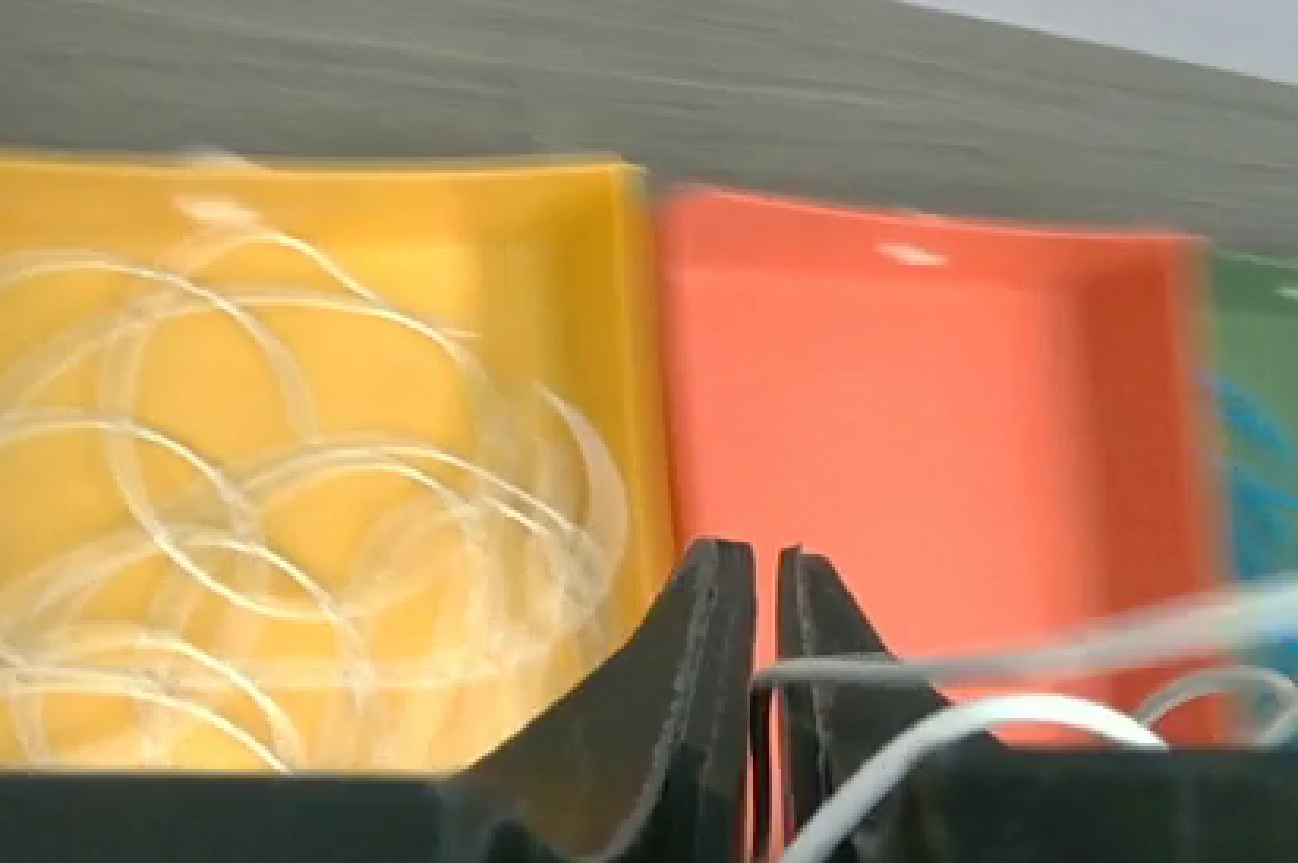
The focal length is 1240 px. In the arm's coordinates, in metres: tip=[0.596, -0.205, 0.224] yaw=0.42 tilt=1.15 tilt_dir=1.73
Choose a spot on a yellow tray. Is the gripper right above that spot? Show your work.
Yellow tray: pixel (187, 464)
Spot straight below the gripper: (394, 628)
Gap right in the picture ≈ -0.051 m
Gap up in the picture ≈ 0.037 m
Picture right, in the arm's axes = (cos(yaw), sin(yaw)) = (cos(0.42), sin(0.42)) = (0.913, 0.408)
Picture up, in the arm's axes = (-sin(yaw), cos(yaw)) = (-0.408, 0.913)
Move = gap right × picture right + gap up × picture up = -0.051 × (0.913, 0.408) + 0.037 × (-0.408, 0.913) = (-0.062, 0.013) m
Target = tip + move = (0.596, -0.205) + (-0.062, 0.013) = (0.534, -0.192) m
Length of the move = √((-0.062)² + 0.013²) = 0.063 m
Lined up (within 0.02 m)? 0.063 ≥ 0.02, so no
